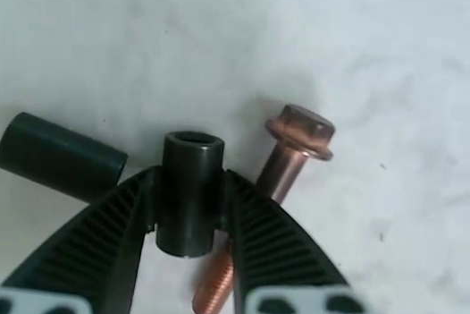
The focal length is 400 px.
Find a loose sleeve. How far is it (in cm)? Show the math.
Position in the image: (60, 157)
Edge pixels: (49, 187), (71, 131)
Apparent span = √((71 − 49)² + (187 − 131)²) = 60 px
Real span ≈ 2.1 cm
Depth = focal length × real span / apparent span = 400 × 2.1 / 60 = 14.0 cm
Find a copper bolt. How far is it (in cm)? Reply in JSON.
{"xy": [290, 153], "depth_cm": 12.8}
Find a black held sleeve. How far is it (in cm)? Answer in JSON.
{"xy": [190, 201], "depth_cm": 12.7}
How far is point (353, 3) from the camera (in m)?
0.13
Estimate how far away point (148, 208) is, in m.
0.12
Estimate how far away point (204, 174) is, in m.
0.12
